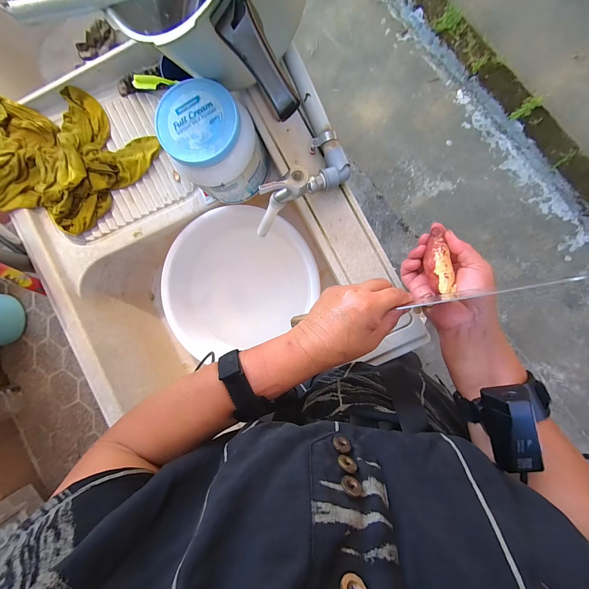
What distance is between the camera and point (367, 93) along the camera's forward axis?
4.140 feet

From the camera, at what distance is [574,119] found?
114.5cm

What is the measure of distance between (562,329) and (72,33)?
1950 millimetres

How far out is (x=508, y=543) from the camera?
155 millimetres

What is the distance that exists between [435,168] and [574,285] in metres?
0.72

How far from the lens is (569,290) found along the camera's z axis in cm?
110.5

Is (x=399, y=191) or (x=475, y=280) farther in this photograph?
(x=399, y=191)

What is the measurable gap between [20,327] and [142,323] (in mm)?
1341

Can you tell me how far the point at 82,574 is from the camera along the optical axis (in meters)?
0.14

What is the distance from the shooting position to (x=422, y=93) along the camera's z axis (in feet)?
3.96

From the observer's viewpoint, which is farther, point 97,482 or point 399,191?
point 399,191

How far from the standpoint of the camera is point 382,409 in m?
0.29

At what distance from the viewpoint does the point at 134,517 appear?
0.17 metres

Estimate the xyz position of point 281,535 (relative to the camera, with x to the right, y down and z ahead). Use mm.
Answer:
(-7, 134, 153)

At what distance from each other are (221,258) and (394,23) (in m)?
1.41

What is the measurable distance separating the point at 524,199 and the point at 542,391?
125.7 cm

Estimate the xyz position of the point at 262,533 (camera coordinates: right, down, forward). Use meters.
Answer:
(-0.018, 0.134, 0.153)

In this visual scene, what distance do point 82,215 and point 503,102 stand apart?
1521mm

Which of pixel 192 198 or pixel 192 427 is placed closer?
pixel 192 427

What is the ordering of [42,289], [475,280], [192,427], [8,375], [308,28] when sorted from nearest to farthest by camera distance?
1. [192,427]
2. [475,280]
3. [42,289]
4. [308,28]
5. [8,375]

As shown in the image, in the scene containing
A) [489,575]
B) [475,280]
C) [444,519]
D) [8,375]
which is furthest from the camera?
[8,375]

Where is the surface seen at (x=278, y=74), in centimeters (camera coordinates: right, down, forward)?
(-1.6, -21.8, 27.2)

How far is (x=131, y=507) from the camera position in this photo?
0.18 m
